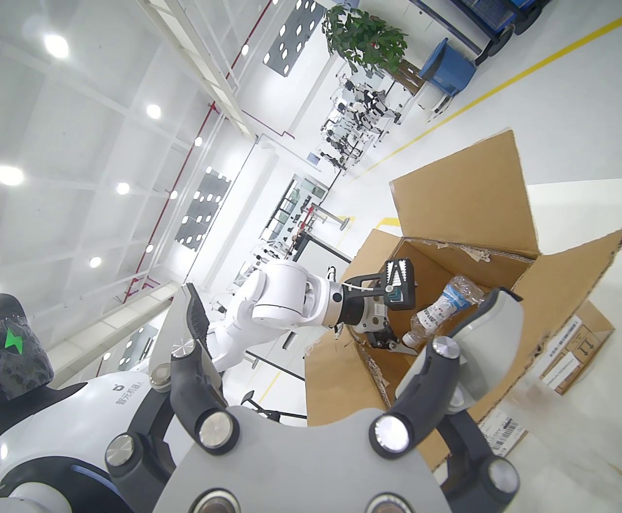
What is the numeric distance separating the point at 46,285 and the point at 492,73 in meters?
6.269

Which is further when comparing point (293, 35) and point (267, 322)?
point (293, 35)

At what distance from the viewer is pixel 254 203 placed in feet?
17.743

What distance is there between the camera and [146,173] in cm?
414.0

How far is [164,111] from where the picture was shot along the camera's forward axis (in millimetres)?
3784

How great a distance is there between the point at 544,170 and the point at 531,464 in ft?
4.996

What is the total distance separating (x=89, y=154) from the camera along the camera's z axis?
3.070 meters

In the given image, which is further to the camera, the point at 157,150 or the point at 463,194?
the point at 157,150

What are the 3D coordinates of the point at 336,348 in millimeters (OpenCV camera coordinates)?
(66, 179, 469)

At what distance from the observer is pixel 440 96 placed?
2.877 metres

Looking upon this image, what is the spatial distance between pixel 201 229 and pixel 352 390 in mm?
5832

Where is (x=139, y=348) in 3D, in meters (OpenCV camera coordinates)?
(-3.586, 1.933, 5.104)

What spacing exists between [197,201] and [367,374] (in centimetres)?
588.2

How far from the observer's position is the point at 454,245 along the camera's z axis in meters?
0.336

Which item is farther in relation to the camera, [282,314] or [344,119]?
[344,119]

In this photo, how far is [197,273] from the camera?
223.78 inches

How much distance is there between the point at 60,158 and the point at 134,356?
13.813 feet

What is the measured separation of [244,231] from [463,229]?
5481 millimetres

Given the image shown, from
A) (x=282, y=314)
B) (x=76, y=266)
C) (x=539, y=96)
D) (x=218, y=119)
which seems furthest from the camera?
(x=218, y=119)

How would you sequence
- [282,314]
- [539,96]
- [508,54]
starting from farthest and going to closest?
[508,54] > [539,96] > [282,314]

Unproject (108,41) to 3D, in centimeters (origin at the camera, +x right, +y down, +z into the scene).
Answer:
(-232.9, -263.8, 250.9)

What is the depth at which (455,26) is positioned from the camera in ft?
7.353

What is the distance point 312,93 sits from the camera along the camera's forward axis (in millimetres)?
4696
